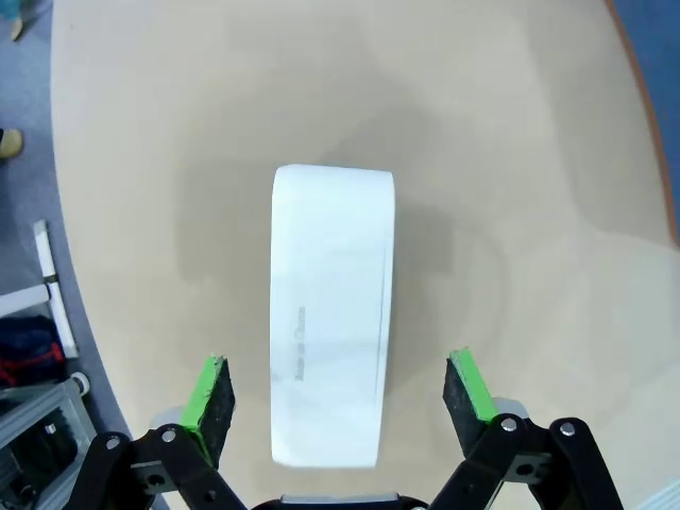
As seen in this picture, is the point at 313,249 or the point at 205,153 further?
the point at 205,153

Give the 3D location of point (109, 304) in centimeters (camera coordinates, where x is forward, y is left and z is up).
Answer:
(22.0, 15.0, -2.9)

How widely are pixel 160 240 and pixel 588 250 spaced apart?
26.8cm

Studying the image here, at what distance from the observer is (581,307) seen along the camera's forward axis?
0.22 metres

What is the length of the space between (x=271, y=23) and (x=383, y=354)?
197mm

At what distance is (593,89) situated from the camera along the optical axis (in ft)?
0.66

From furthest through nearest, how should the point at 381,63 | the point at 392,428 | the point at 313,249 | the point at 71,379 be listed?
the point at 71,379, the point at 392,428, the point at 381,63, the point at 313,249

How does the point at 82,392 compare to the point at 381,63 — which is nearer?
the point at 381,63

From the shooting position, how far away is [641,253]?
213 mm

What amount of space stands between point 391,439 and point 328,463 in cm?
8.4

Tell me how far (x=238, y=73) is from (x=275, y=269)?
132 mm

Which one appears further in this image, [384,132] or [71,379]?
[71,379]

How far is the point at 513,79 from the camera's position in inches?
7.98

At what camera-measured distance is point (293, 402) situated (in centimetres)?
15.2

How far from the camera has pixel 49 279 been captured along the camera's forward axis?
1.04 m

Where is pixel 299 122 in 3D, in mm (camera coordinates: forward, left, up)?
(208, 23, 78)

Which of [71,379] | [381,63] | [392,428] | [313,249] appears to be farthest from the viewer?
[71,379]

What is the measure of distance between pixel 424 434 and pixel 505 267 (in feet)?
0.38

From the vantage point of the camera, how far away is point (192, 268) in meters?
0.22

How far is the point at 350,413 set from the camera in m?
0.15

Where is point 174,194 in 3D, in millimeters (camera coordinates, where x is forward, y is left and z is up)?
(212, 98, 39)

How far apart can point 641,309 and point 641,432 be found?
116 millimetres

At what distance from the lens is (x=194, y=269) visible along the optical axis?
21.7 centimetres
